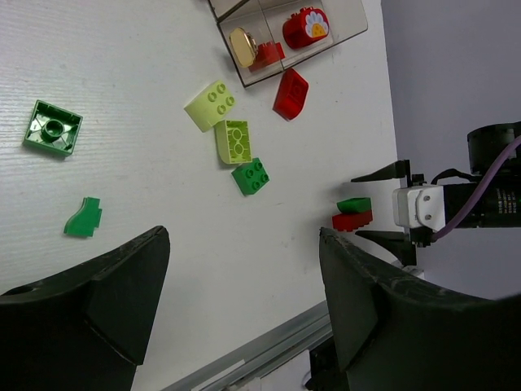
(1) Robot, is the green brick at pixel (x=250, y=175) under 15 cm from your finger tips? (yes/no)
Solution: No.
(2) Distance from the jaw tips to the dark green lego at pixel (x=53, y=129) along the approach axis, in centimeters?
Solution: 11.0 cm.
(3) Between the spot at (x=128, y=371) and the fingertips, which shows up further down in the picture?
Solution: The spot at (x=128, y=371).
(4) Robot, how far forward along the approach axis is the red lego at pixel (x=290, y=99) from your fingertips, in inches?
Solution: 11.0 in.
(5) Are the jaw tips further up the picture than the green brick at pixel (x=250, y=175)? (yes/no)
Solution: No.
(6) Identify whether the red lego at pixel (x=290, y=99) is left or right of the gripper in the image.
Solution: Right.
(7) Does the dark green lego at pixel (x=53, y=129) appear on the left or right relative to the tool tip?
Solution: Left.
